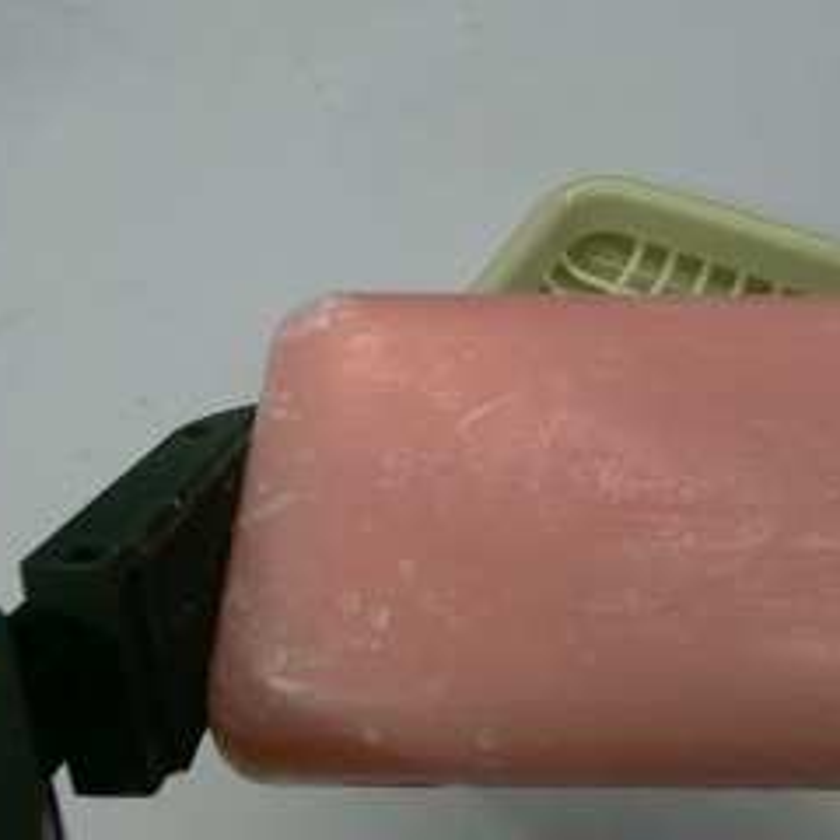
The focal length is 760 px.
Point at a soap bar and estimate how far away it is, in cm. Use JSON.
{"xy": [610, 561], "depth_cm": 7.0}
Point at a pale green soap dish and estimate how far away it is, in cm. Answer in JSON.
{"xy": [621, 236], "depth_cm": 21.3}
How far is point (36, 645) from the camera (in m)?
0.064
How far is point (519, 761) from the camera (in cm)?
6.5
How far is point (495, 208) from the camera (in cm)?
25.4
